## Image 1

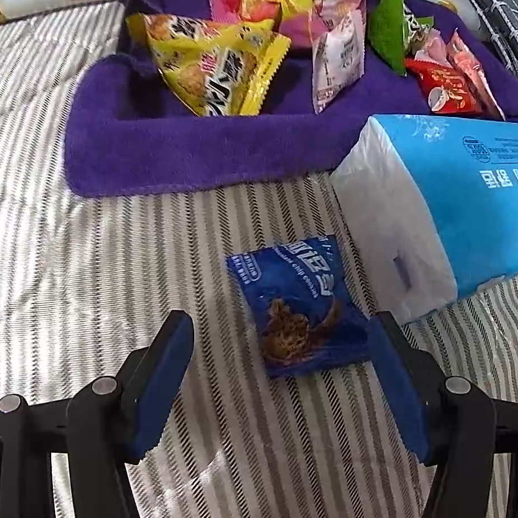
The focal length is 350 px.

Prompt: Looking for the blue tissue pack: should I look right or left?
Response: Right.

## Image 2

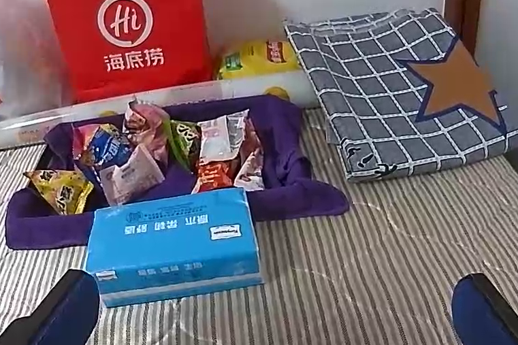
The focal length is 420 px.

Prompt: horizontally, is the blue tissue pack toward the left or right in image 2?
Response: Left.

